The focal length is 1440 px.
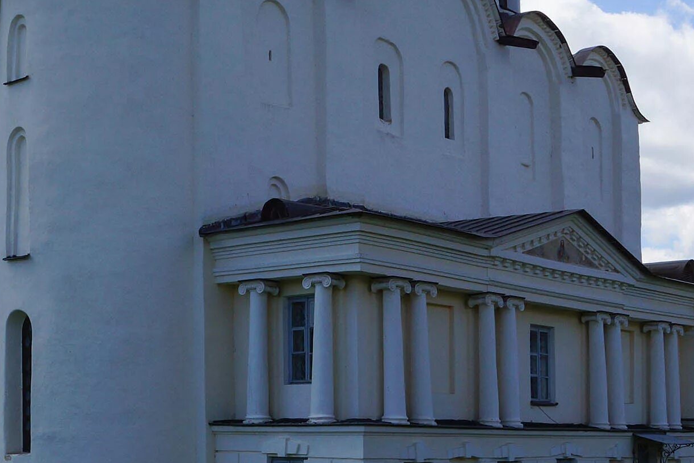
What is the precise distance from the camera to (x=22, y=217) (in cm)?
2243

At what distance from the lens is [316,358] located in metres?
21.0

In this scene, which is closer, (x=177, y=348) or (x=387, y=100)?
(x=177, y=348)

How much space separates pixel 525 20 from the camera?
3122cm

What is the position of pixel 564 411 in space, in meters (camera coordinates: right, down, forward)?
(3.93, 3.23, 26.89)

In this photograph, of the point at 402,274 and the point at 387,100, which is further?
the point at 387,100

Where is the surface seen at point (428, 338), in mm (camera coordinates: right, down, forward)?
(1227, 1621, 22425)

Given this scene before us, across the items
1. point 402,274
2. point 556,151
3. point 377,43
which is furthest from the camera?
point 556,151

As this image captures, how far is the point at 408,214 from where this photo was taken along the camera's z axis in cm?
2670

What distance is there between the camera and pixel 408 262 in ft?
72.0

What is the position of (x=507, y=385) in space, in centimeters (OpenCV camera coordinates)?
(263, 252, 2434)

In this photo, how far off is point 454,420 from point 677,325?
27.8ft

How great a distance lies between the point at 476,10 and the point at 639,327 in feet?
23.5

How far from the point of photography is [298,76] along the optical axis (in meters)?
24.6

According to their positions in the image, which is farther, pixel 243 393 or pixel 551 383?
pixel 551 383

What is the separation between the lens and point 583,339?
27561 millimetres

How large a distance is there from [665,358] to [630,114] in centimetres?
812

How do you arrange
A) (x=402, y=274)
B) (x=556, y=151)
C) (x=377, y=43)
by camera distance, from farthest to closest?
(x=556, y=151) → (x=377, y=43) → (x=402, y=274)

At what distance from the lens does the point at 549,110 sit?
32282 mm

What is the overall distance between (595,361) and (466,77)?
6.21 metres

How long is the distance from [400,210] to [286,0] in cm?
465

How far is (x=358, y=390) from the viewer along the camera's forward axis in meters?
21.3

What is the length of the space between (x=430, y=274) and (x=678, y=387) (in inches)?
395
